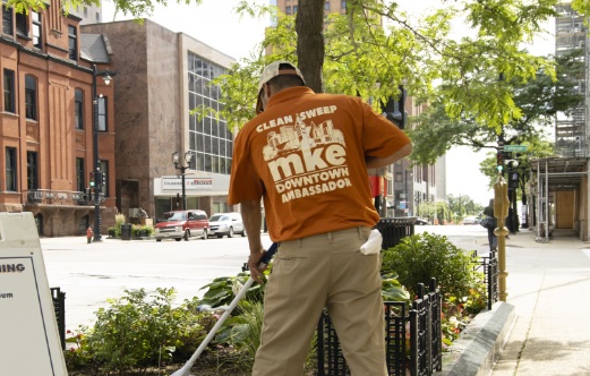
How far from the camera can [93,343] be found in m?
5.34

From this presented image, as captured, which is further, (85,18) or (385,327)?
(85,18)

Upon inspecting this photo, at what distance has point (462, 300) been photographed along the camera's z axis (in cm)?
804

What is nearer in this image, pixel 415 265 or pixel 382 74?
pixel 415 265

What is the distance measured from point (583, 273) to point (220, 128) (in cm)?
5755

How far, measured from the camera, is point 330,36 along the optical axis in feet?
35.3

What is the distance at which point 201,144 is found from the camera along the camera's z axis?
68608mm

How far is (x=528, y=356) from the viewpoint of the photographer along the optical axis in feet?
24.6

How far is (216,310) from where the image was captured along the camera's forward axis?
6391 millimetres

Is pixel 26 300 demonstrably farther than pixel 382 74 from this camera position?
No

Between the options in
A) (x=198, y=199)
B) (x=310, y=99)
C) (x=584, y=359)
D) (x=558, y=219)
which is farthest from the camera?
(x=198, y=199)

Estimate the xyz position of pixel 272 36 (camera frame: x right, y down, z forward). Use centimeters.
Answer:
(-30, -185, 1057)

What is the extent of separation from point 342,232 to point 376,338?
0.51 meters

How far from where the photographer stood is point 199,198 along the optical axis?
2727 inches

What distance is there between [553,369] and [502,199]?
3.98 metres

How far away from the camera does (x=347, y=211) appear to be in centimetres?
391

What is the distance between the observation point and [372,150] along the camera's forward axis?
4.05 m

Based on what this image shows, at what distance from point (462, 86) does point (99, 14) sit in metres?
72.0

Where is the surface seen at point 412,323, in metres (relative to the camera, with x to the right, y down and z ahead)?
(0.62, 0.72, 4.49)

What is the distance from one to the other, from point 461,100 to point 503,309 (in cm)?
250

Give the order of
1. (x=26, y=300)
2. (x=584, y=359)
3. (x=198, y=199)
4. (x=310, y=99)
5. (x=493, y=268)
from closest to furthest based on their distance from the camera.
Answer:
(x=26, y=300)
(x=310, y=99)
(x=584, y=359)
(x=493, y=268)
(x=198, y=199)

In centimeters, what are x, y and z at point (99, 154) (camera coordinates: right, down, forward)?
(-1266, -215, 5379)

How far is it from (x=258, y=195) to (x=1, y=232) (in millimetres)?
1342
